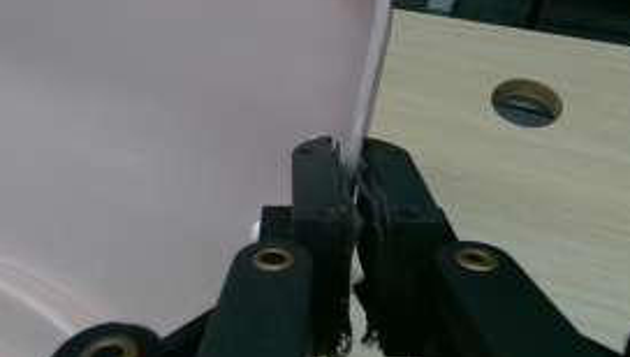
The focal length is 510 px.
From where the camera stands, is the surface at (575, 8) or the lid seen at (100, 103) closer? the lid seen at (100, 103)
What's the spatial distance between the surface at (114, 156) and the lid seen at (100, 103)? 2.0 cm
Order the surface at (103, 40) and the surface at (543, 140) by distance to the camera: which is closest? the surface at (103, 40)
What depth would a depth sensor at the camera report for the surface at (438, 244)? 7.7 cm
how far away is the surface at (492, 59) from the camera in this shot 40.4 cm
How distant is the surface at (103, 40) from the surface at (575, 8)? 150.0 cm
